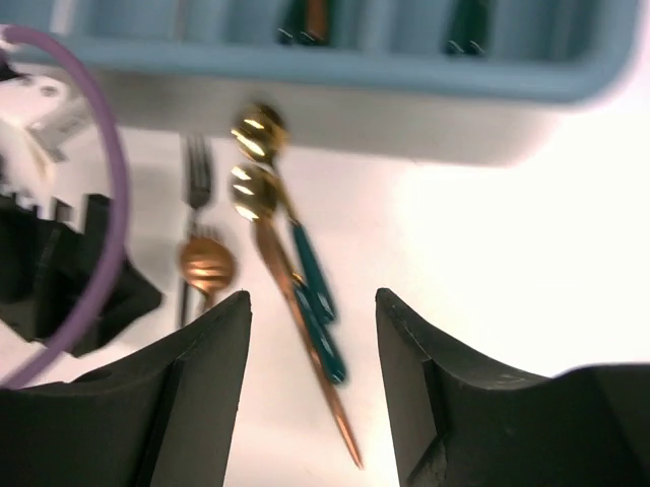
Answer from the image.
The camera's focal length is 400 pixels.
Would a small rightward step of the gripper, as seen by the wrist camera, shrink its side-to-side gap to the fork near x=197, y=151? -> No.
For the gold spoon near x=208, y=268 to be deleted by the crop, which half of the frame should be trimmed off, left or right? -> Left.
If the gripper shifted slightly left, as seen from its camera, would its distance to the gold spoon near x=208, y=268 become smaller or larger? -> Smaller.
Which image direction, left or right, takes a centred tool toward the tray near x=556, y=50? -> Right.
